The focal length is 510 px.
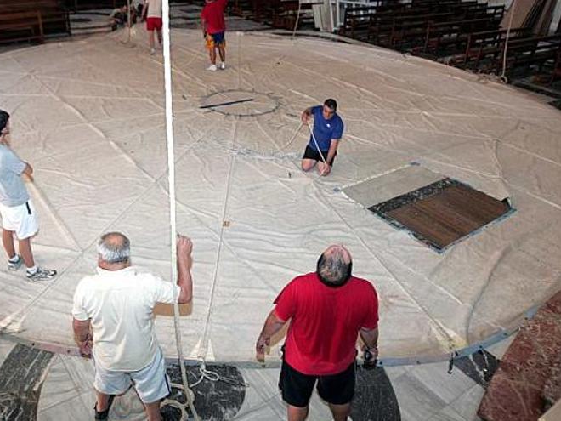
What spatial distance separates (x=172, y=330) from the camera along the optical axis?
3614mm

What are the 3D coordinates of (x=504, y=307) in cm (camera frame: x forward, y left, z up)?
(410, -175, -76)

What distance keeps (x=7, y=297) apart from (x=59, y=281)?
1.30ft

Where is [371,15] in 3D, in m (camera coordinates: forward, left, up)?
(12.10, -2.12, 4.59)

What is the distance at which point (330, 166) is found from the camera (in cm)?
569

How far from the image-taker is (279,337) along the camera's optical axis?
3.63m

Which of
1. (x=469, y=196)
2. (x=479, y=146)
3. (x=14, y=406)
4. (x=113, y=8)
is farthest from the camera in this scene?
(x=113, y=8)

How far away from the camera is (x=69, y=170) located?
5514 millimetres

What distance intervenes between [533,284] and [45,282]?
3.99 m

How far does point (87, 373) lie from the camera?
322cm

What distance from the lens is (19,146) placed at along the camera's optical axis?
19.6ft

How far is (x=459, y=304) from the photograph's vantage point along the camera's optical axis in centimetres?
408

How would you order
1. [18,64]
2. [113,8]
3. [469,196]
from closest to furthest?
[469,196], [18,64], [113,8]

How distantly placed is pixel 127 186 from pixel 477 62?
300 inches

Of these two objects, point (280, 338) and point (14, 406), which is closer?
point (14, 406)

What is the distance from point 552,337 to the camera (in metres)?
3.39

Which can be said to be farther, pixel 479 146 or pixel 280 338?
pixel 479 146

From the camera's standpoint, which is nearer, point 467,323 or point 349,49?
point 467,323

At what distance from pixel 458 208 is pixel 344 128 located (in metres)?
2.25

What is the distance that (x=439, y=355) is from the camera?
11.8 ft

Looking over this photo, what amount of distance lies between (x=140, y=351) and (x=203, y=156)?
3.80 meters

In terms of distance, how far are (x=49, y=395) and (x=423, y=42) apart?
11.6m

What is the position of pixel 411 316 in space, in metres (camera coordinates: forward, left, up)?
(3.94, -1.00, -0.81)
